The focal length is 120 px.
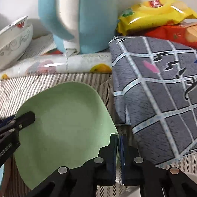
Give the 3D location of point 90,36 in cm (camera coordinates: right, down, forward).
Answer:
(-1.8, -11.1, 18.8)

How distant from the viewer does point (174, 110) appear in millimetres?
105

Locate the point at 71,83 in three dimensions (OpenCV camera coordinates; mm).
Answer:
(-39, -21, 160)

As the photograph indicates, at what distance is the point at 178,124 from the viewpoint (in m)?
0.093

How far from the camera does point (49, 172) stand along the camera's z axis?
13.1 cm

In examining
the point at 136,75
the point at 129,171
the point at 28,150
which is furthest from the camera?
the point at 28,150

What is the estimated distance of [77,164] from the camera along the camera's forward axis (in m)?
0.136

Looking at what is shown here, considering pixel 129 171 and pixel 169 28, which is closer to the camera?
pixel 129 171

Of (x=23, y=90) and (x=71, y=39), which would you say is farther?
(x=23, y=90)

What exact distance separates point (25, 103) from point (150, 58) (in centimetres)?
19.3

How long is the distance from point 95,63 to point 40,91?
113 mm

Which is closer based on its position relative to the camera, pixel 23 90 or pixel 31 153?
pixel 31 153

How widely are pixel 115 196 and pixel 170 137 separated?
0.343ft

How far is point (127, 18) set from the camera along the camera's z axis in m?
0.194

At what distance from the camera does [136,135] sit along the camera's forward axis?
105 mm

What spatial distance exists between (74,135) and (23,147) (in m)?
0.086

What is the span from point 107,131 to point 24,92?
0.604 feet

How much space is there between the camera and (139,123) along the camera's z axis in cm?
10.2

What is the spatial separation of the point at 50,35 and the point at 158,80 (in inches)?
13.83

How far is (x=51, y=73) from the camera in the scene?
0.211 meters

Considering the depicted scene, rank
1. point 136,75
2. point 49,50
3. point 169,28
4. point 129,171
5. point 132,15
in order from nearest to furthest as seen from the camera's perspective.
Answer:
point 129,171, point 136,75, point 169,28, point 132,15, point 49,50

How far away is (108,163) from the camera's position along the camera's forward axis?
74 millimetres

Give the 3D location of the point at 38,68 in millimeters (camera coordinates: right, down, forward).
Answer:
(-117, -59, 199)
